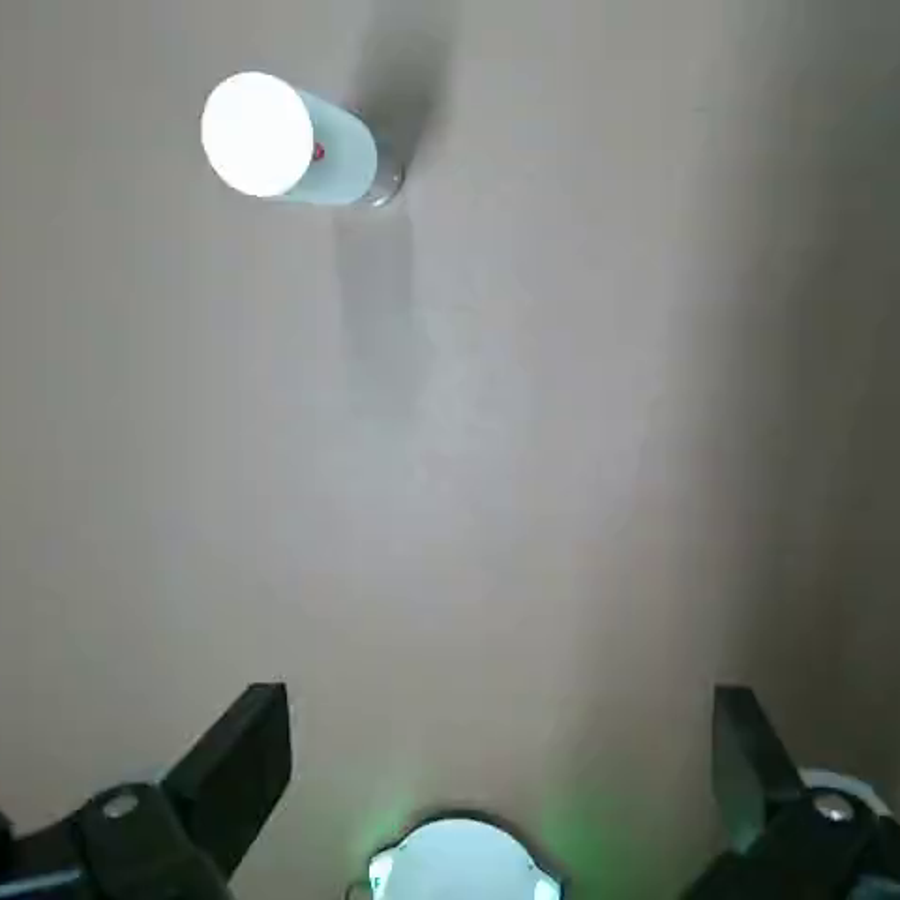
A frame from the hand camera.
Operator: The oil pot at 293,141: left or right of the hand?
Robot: left
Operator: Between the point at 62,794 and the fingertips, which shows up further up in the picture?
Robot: the fingertips
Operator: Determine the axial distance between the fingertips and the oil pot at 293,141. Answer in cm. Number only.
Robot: 23.8
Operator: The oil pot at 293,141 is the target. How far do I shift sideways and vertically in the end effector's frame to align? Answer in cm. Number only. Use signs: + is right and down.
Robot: [-12.5, -18.5]
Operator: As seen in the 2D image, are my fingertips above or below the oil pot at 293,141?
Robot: below
